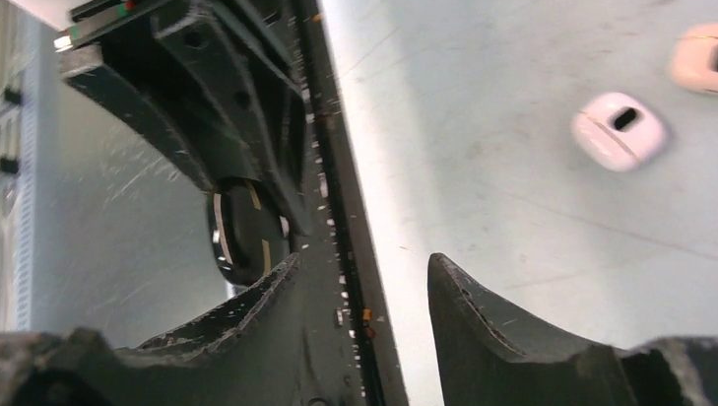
1. Estimate the distance that separates point [106, 215] and point [67, 306].
a. 1.2 inches
b. 4.9 inches
c. 9.9 inches
d. 2.5 inches
b.
2. From this vantage point, how far off is point [369, 320]?
a. 24.1 inches
b. 14.1 inches
b.
3. distance from camera to point [274, 48]?
a. 14.9 inches
b. 8.7 inches
c. 25.5 inches
d. 5.1 inches
b.
